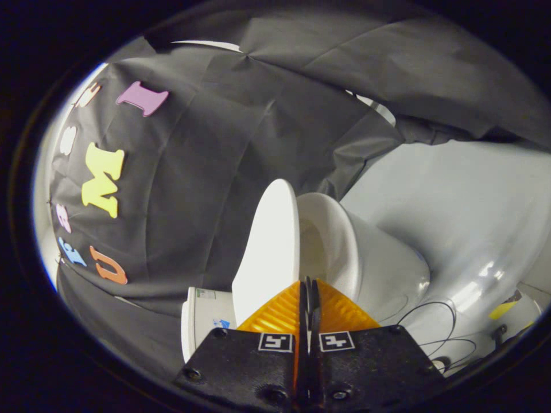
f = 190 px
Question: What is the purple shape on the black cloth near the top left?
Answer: It is a cut-out letter I.

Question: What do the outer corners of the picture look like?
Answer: They are black, because the wide lens leaves only a rounded area visible.

Question: Tell which is farther away: the wall cloth located at (213, 160) or the spot located at (465, 218).
Answer: wall cloth

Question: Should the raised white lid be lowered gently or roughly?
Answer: Gently

